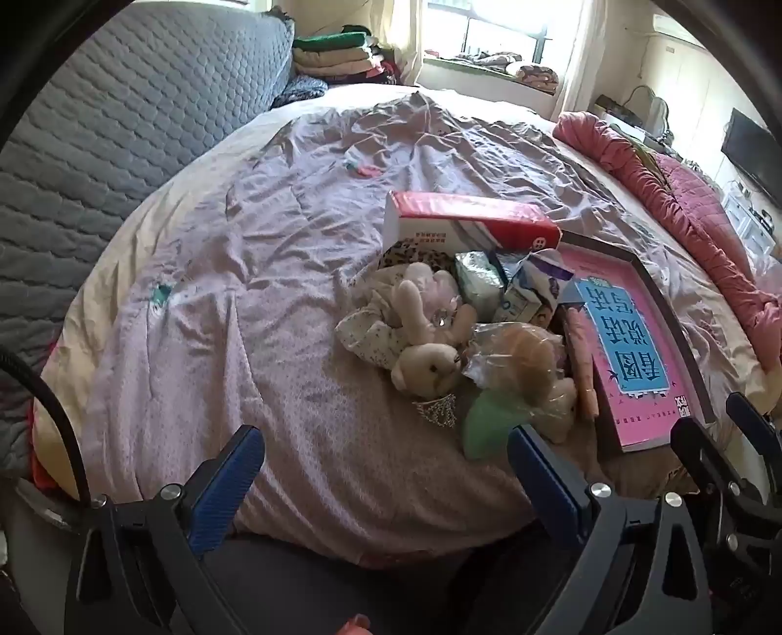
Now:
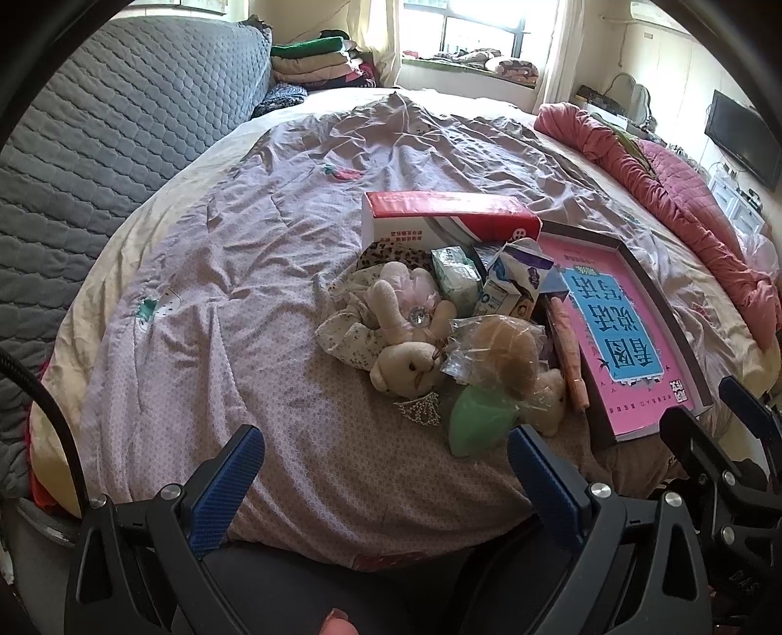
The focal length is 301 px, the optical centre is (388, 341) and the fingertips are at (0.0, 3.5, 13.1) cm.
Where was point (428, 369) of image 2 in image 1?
[448, 372]
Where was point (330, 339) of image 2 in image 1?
[350, 336]
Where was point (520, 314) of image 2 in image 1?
[539, 322]
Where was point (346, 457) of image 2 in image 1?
[361, 454]
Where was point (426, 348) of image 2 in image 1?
[449, 351]
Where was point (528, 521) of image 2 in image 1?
[532, 525]
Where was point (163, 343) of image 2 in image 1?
[178, 330]
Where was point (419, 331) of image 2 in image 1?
[440, 333]
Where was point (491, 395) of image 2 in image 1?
[507, 400]
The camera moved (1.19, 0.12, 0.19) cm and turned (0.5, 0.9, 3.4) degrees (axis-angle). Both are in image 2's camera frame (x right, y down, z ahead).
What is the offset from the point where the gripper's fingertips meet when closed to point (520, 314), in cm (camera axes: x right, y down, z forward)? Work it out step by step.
Match in image 1: (539, 322)
Lens distortion: too large to triangulate
Estimated depth: about 20.4 cm
Right of the camera: about 9.7 cm
Down from the camera: about -2.0 cm
Offset = (right, down, depth) - fingertips = (9.7, -2.0, 20.4) - (0.0, 3.5, 13.1) = (9.7, -5.5, 7.3) cm
Between the fingers? no
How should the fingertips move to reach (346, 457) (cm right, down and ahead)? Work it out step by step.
Match in image 1: (361, 454)
Lens distortion: too large to triangulate
Estimated depth: about 19.3 cm
Right of the camera: about -2.9 cm
Down from the camera: about 7.9 cm
Offset = (right, down, depth) - fingertips = (-2.9, 7.9, 19.3) - (0.0, 3.5, 13.1) = (-2.9, 4.4, 6.2) cm
Between the fingers? no
